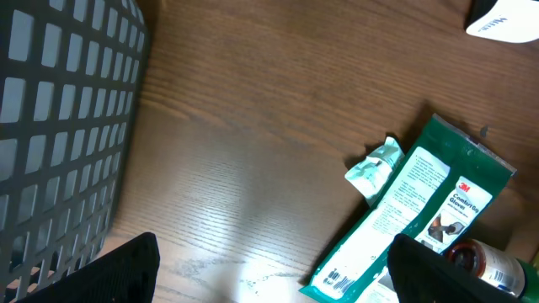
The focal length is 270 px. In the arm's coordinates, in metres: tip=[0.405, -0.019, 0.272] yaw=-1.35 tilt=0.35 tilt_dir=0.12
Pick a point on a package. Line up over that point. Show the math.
Package: at (367, 176)
Going straight down, the gripper lands at: (262, 153)
Error right in the image: about 0.137 m
Error up in the image: about -0.026 m
Image right, in the arm's axes = (cos(yaw), sin(yaw)) = (cos(-1.35), sin(-1.35)) = (0.219, -0.976)
Image up, in the arm's axes = (-sin(yaw), cos(yaw)) = (0.976, 0.219)
Move = error right * image right + error up * image up = 0.137 * (0.219, -0.976) + (-0.026) * (0.976, 0.219) = (0.005, -0.139) m
Goal = tip + move = (0.405, -0.019) + (0.005, -0.139) = (0.410, -0.158) m
Distance to move = sqrt(0.005^2 + (-0.139)^2) = 0.139 m
Already lined up (within 0.02 m)? 0.139 >= 0.02, so no
